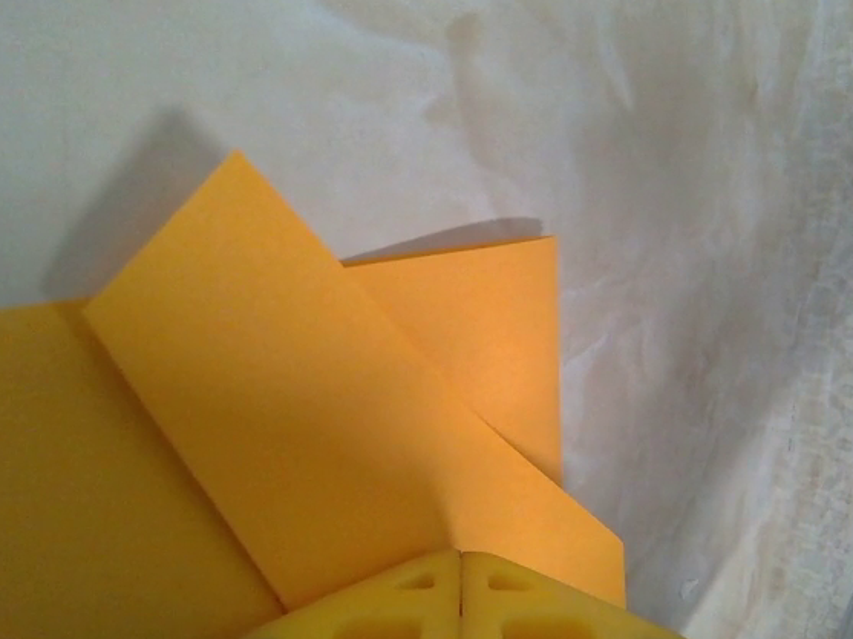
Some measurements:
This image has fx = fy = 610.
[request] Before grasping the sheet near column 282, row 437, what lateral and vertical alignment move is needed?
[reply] Correction is 2.1 centimetres to the left and 3.3 centimetres up.
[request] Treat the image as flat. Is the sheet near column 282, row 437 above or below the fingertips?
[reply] In the image, the sheet near column 282, row 437 is above the fingertips.
